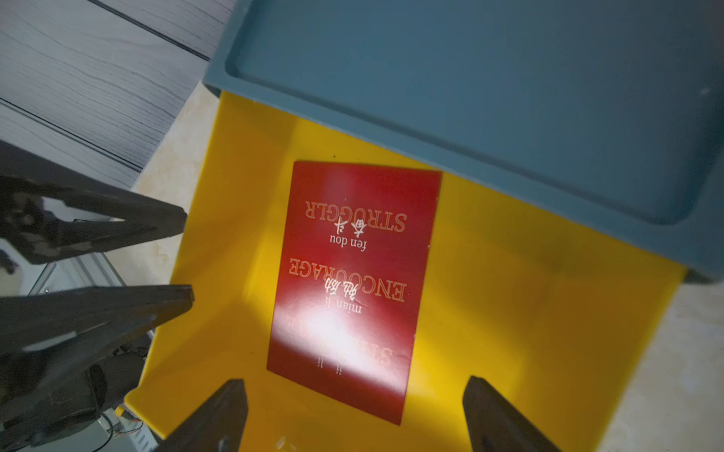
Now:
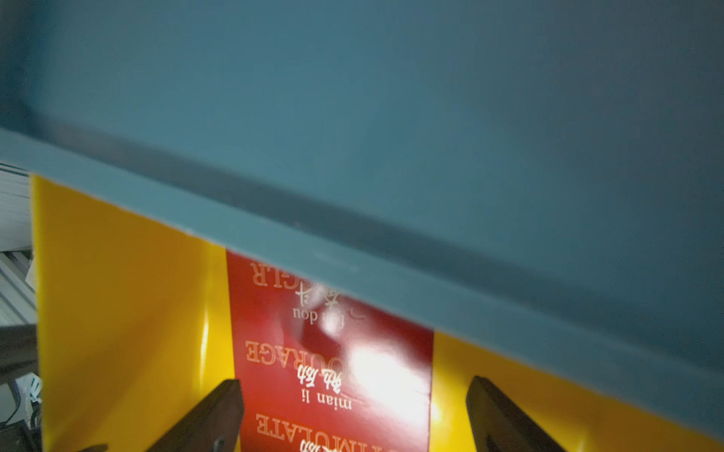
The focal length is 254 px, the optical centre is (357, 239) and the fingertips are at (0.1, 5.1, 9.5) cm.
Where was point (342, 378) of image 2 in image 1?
[358, 288]
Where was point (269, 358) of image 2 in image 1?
[305, 272]
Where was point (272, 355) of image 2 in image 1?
[308, 270]
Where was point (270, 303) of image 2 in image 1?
[314, 231]
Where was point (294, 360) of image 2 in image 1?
[324, 274]
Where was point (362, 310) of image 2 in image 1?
[380, 237]
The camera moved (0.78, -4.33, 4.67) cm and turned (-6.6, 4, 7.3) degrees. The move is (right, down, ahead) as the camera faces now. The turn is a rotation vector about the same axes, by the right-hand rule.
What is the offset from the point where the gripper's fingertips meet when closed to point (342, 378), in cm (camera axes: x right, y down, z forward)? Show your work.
Same point in image 1: (358, 288)
Lens distortion: small
Without the rotation = (358, 288) rotated by (6.6, -4, -7.3) degrees = (345, 259)
Shift in y = 259 - 378 = -119 px
Pixels from centre = 259 - 239 = 20 px
Depth = (focal length × move down - pixels from centre × move ahead) / shift = (254 × (-4.33) - 20 × 4.67) / (-119) = (-1099.82 - 93.4) / (-119) = -1193.22 / (-119) = 10.0 cm
Right of the camera ≈ -0.6 cm
Down from the camera ≈ 5.1 cm
From the fingertips = (right, down, depth) - fingertips = (-0.6, 5.1, 10.0) - (0.1, 5.1, 9.5) = (-0.7, 0.0, 0.5) cm
Between the fingers? yes
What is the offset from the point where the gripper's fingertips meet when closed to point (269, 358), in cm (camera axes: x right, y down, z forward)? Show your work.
Same point in image 1: (305, 272)
Lens distortion: small
Without the rotation = (305, 272) rotated by (6.6, -4, -7.3) degrees = (290, 250)
Shift in y = 250 - 358 = -108 px
Pixels from centre = 250 - 239 = 11 px
Depth = (focal length × move down - pixels from centre × move ahead) / shift = (254 × (-4.33) - 11 × 4.67) / (-108) = (-1099.82 - 51.37) / (-108) = -1151.19 / (-108) = 10.7 cm
Right of the camera ≈ -3.7 cm
Down from the camera ≈ 4.6 cm
From the fingertips = (right, down, depth) - fingertips = (-3.7, 4.6, 10.7) - (0.1, 5.1, 9.5) = (-3.8, -0.5, 1.2) cm
Between the fingers? maybe
